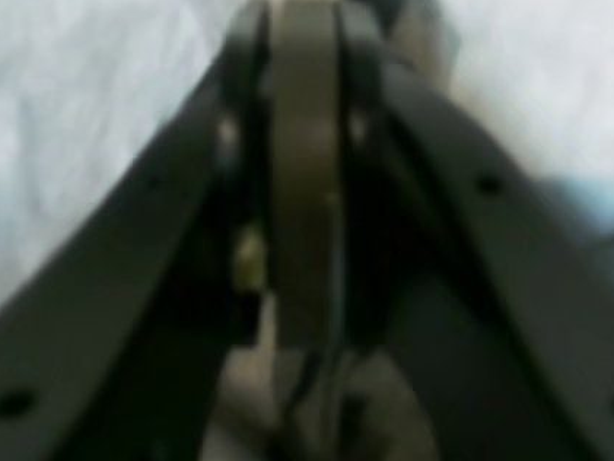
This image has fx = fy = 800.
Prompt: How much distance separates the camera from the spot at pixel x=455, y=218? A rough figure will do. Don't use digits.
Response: eighty millimetres

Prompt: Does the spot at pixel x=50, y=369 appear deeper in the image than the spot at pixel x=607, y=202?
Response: no

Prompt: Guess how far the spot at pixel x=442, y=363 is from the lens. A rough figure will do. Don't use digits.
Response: eighty-eight millimetres

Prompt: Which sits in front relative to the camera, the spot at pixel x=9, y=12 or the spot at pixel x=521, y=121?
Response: the spot at pixel x=521, y=121

